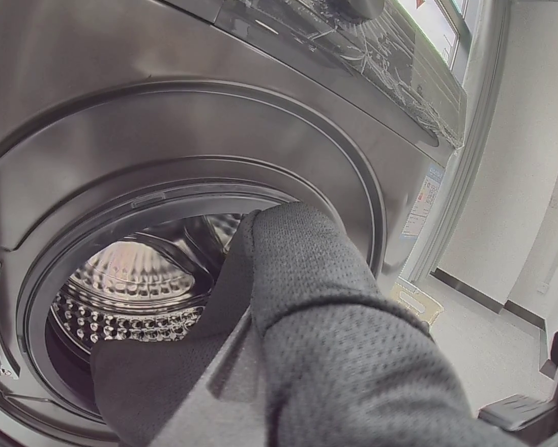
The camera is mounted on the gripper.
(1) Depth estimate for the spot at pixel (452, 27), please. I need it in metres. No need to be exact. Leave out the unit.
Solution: 1.4
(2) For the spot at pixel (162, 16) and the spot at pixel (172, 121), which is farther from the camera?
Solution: spot at pixel (172, 121)
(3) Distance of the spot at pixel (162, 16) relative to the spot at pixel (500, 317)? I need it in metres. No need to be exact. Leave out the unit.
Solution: 2.5
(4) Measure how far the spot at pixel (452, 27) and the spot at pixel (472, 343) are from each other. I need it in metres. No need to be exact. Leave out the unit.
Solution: 2.1
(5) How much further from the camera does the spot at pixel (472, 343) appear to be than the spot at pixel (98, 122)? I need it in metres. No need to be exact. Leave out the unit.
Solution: 1.2
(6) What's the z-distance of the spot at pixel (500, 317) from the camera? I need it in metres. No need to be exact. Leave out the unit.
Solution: 1.7
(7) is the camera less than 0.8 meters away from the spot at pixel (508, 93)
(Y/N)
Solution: N.
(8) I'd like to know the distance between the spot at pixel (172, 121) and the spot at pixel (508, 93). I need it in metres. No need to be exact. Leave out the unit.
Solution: 2.6
